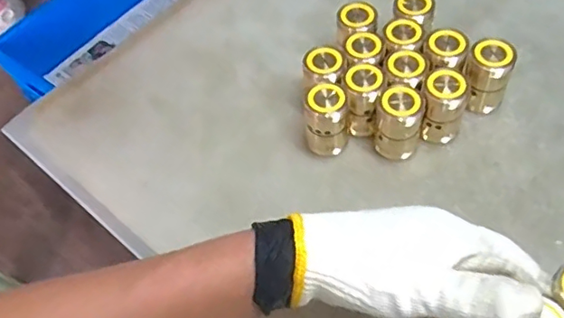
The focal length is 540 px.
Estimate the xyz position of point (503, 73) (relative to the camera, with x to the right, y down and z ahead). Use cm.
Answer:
(19.2, -7.4, 46.7)

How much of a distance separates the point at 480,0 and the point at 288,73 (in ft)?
0.73

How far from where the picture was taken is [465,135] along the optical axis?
1.626 feet

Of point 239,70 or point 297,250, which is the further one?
point 239,70

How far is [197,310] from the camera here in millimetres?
319

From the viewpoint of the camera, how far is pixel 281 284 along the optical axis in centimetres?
31.8

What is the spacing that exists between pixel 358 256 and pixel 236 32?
0.34 metres

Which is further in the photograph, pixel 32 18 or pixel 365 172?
pixel 32 18

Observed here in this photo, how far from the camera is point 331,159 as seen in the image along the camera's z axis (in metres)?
0.50

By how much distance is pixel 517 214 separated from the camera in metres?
0.45

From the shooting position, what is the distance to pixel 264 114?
1.745 ft

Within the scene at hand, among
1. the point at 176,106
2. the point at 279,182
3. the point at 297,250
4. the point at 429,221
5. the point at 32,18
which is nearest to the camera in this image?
the point at 297,250

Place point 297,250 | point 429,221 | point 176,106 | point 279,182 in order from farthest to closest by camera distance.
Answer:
1. point 176,106
2. point 279,182
3. point 429,221
4. point 297,250

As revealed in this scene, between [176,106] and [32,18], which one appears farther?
[32,18]

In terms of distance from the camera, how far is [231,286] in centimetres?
32.1

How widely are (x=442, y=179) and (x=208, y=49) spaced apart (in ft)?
0.91

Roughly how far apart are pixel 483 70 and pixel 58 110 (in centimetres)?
41.8

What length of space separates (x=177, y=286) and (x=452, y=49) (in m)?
0.32

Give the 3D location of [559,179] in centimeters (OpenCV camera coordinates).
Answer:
(23.9, 1.7, 46.5)

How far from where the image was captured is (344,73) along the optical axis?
476 millimetres

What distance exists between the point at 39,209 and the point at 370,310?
1478 millimetres

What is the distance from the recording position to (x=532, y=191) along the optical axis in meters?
0.46

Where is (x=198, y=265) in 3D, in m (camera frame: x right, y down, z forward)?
(-0.049, 0.062, 0.317)
